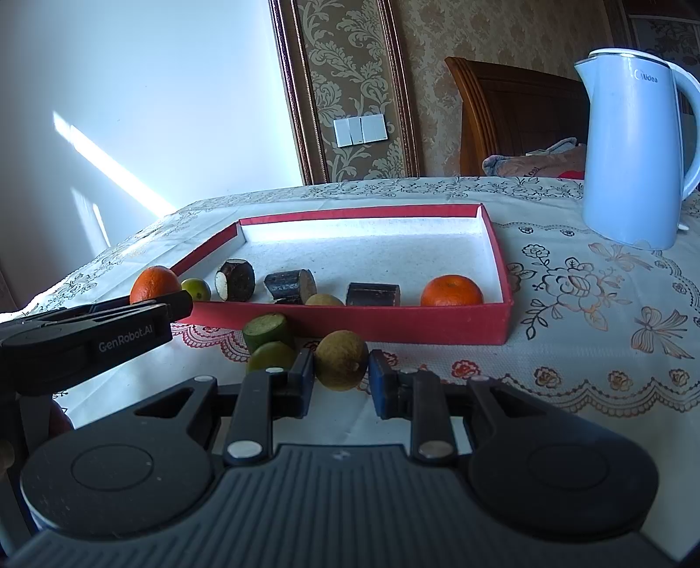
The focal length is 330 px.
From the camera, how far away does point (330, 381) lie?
0.436 feet

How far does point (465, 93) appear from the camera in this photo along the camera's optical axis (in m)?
1.008

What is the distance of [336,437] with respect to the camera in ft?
0.521

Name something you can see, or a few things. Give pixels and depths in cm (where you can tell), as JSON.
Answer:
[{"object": "box", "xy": [438, 323], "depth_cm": 19.7}, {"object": "green fruit", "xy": [272, 356], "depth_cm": 18.5}, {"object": "yellow fruit", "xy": [324, 301], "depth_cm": 23.4}, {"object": "light blue kettle", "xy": [635, 149]}, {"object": "yellow-brown round fruit", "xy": [341, 358], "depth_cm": 13.4}]

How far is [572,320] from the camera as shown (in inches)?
7.69

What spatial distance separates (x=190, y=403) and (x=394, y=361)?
0.500 ft

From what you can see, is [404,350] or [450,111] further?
[450,111]

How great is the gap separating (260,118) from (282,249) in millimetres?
700

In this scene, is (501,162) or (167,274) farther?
(501,162)

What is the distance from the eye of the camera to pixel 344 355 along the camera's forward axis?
0.442ft

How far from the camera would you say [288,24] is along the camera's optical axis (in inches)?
29.53

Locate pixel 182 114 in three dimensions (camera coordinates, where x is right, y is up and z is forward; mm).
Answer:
(-486, 502, 824)

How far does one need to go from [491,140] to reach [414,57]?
0.424m

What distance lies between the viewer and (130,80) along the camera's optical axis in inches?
28.27

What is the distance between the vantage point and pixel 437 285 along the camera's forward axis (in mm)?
215

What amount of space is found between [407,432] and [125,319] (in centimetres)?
14.8

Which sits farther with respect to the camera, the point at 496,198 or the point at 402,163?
the point at 402,163

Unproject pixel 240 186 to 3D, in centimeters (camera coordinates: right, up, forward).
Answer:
(-32.1, 29.3, 98.4)
